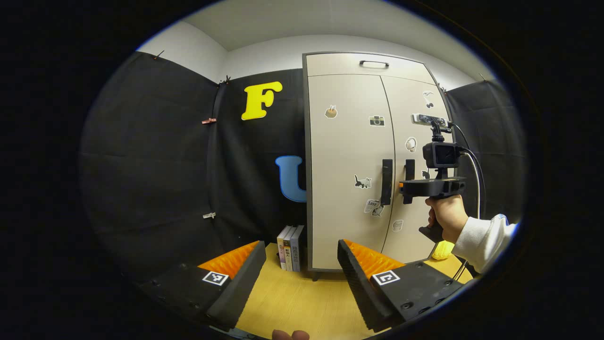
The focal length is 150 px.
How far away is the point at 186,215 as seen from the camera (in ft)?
2.210

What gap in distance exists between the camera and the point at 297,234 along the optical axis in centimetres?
65.4

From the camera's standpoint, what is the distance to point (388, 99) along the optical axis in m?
0.384

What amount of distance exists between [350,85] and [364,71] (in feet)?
0.335

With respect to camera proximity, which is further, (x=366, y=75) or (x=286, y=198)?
(x=286, y=198)

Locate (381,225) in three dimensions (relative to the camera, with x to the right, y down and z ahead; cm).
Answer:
(26.9, 20.0, 42.0)

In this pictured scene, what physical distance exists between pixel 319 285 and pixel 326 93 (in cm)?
91.6

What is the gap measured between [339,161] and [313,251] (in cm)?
39.0

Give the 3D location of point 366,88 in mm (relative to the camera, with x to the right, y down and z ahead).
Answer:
(221, -316, 400)

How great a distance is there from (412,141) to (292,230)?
67.6 cm

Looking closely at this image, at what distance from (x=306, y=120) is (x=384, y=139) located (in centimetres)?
25.5

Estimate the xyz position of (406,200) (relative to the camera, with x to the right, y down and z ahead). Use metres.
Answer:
(0.310, 0.096, 0.360)

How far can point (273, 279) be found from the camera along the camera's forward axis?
1.895 feet

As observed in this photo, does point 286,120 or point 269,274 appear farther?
point 286,120

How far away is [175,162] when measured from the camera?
2.070ft

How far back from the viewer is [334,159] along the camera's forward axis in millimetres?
443

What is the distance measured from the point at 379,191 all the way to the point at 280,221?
2.407 ft

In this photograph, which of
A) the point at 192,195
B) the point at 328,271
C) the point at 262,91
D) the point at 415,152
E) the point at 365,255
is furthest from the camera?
the point at 262,91

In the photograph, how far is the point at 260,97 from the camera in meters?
0.904

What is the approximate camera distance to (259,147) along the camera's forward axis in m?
0.924

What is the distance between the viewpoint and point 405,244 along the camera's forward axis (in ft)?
1.307

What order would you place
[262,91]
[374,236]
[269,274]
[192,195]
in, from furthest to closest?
[262,91], [192,195], [269,274], [374,236]

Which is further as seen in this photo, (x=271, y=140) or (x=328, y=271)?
(x=271, y=140)
